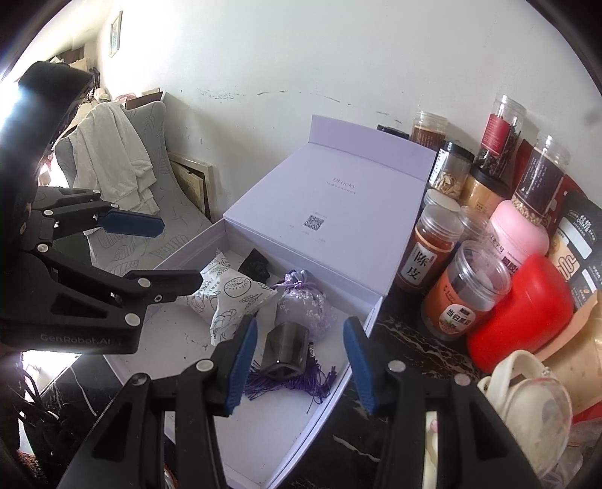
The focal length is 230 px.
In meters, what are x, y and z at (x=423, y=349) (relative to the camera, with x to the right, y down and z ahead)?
(0.158, 0.113, 0.247)

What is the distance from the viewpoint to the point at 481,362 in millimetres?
215

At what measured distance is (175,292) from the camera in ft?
0.39

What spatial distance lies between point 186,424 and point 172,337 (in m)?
0.21

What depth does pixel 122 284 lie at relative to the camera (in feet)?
0.28

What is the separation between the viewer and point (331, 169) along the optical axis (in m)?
0.34

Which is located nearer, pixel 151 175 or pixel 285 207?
pixel 285 207

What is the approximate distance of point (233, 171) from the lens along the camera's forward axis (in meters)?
0.70

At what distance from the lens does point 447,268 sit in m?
0.24

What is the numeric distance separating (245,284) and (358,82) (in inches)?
16.63

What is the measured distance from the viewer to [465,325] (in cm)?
22.2

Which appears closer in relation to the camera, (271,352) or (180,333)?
(271,352)

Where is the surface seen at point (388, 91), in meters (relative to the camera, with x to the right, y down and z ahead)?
(0.165, -0.312, 0.321)

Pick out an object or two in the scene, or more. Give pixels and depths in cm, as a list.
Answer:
- box lid (331, 210): 28.9 cm
- dark case (285, 345): 19.3 cm

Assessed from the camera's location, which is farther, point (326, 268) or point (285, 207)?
point (285, 207)

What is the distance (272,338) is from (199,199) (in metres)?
0.81

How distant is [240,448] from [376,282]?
0.22 m

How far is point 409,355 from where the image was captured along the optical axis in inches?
9.50
